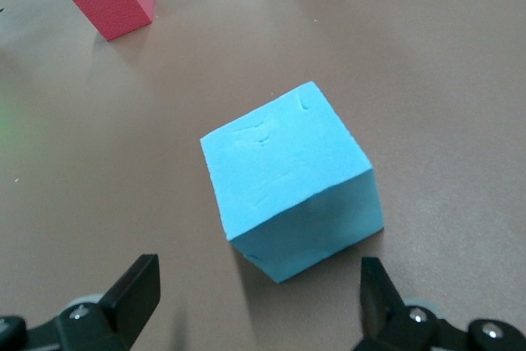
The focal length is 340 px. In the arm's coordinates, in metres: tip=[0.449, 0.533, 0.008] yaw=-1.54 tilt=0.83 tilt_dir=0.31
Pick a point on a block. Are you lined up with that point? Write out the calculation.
Block: at (293, 177)
Spot straight below the gripper: (263, 264)
Gap right in the image ≈ 0.028 m
Gap up in the image ≈ 0.019 m
Image right, in the arm's axes = (cos(yaw), sin(yaw)) = (cos(-1.54), sin(-1.54)) = (0.031, -1.000)
Image up, in the arm's axes = (-sin(yaw), cos(yaw)) = (1.000, 0.031)
Move = gap right × image right + gap up × image up = 0.028 × (0.031, -1.000) + 0.019 × (1.000, 0.031) = (0.020, -0.027) m
Target = tip + move = (0.449, 0.533) + (0.020, -0.027) = (0.469, 0.506) m
Length of the move = √(0.020² + (-0.027)²) = 0.034 m
Lined up (within 0.02 m)? 0.034 ≥ 0.02, so no
